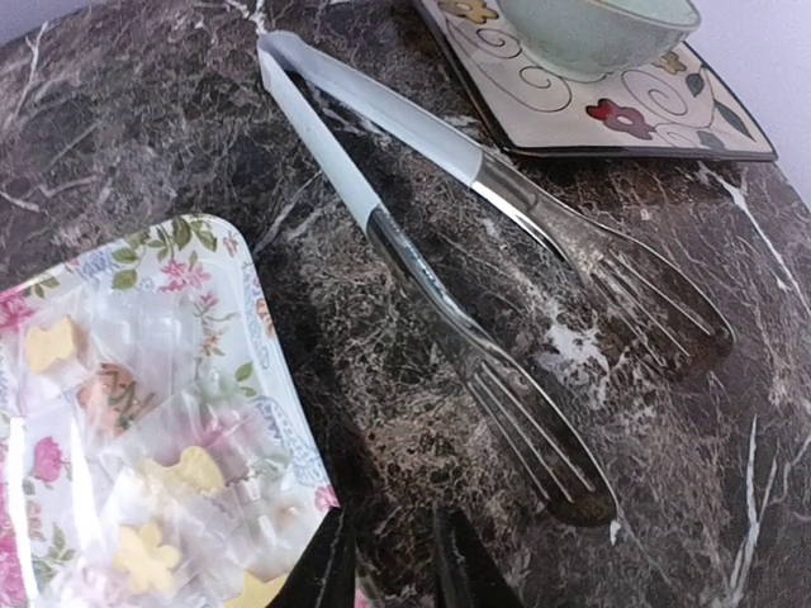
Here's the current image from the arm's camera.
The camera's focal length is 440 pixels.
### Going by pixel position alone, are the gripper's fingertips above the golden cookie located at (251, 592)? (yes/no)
Yes.

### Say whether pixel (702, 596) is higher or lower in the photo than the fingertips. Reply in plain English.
Pixel (702, 596) is lower in the photo.

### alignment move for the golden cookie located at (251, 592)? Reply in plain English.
40 millimeters to the left and 27 millimeters down should do it.

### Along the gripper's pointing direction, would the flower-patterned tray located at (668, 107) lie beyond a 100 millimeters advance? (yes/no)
yes

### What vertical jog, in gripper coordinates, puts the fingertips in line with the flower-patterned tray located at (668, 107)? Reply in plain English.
The gripper's vertical error to the flower-patterned tray located at (668, 107), expressed in its own frame, is 105 millimeters up.

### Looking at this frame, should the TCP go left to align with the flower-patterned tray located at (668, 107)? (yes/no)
no

